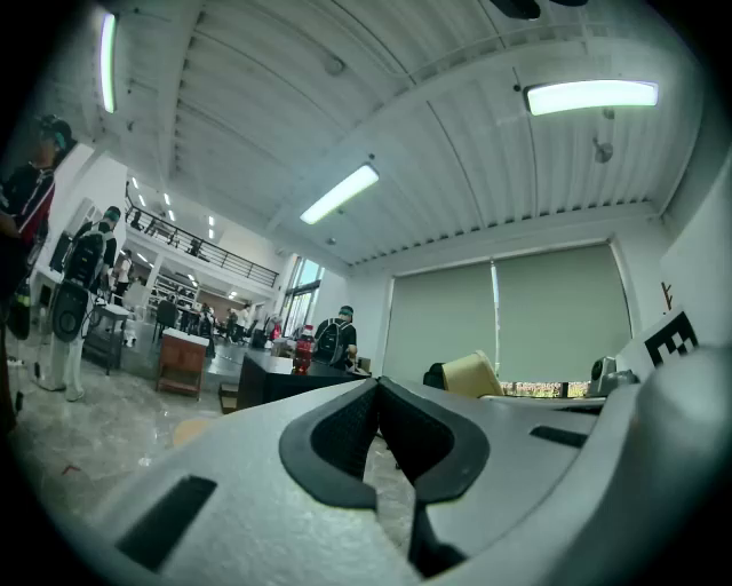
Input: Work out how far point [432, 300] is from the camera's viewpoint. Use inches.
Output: 100.6 in.
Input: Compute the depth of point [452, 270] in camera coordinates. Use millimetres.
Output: 2497 mm.
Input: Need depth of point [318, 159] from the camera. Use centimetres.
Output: 151.6 cm.
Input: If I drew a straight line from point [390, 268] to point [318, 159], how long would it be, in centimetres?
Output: 203.8 cm.
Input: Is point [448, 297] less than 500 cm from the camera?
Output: Yes.
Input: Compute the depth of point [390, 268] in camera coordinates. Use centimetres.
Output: 305.9 cm.
